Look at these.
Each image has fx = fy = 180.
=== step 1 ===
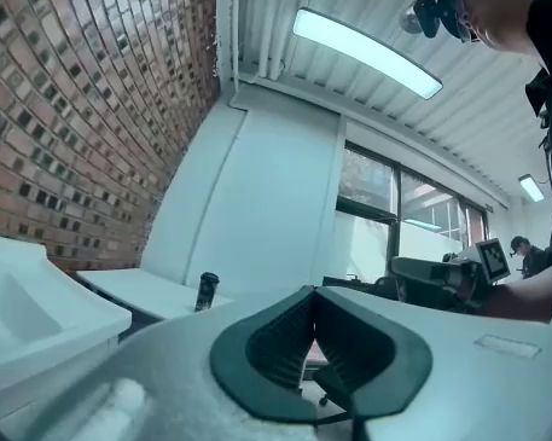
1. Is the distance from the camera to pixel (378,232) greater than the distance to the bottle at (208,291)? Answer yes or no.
yes
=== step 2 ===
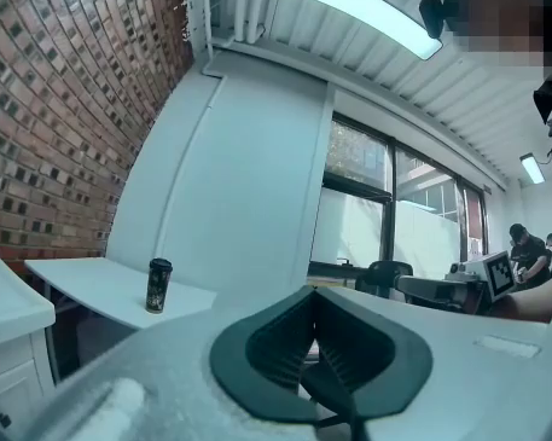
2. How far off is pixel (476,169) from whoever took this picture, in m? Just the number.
1.77
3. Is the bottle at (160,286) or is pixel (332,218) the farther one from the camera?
pixel (332,218)
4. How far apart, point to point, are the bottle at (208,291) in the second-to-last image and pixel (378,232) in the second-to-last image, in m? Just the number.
1.86
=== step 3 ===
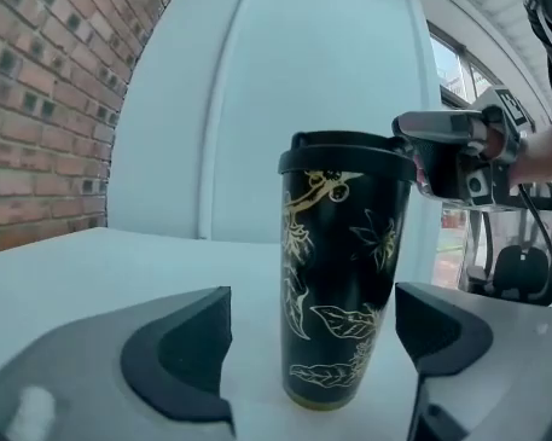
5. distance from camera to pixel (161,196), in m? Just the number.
0.59
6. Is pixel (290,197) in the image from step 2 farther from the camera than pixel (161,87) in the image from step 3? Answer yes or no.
yes
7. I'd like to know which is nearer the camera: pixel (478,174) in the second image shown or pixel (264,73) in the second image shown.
pixel (264,73) in the second image shown
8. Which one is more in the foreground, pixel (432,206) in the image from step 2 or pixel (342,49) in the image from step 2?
pixel (342,49) in the image from step 2
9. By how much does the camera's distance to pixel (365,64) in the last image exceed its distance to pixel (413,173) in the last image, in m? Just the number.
0.46
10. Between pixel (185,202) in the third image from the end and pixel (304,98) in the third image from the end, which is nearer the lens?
pixel (185,202) in the third image from the end
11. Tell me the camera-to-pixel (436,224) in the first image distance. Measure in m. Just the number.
2.06
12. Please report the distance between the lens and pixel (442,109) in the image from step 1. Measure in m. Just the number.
1.31
